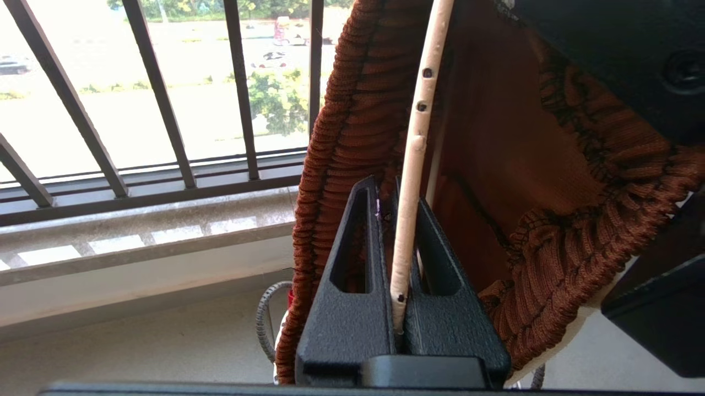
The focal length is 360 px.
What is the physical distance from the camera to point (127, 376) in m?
0.82

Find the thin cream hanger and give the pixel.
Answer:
[413,159]

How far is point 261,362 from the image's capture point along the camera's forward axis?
2.900 ft

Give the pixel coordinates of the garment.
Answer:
[353, 137]
